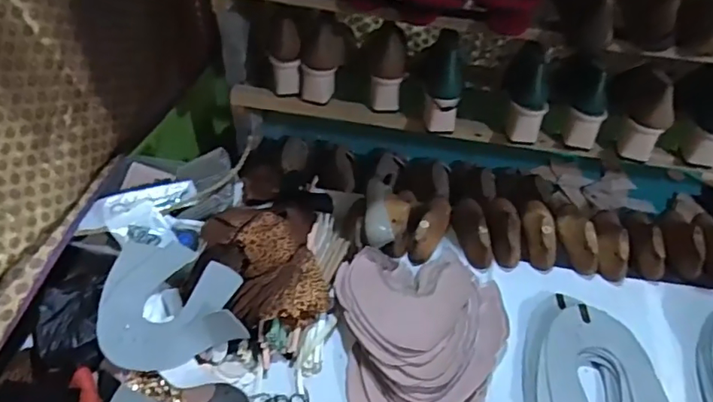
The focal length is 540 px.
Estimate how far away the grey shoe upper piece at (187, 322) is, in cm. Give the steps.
Edges: (96, 332), (248, 332)
Physical size: about 19.9 cm
Size in pixels = 248 - 96 = 152 px
Distance = focal length * physical size / size in pixels = 540 * 19.9 / 152 = 70.7 cm
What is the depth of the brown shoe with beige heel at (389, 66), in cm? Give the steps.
Edges: (387, 21), (387, 112)
Physical size: about 15.1 cm
Size in pixels = 112 - 21 = 91 px
Distance = focal length * physical size / size in pixels = 540 * 15.1 / 91 = 89.6 cm
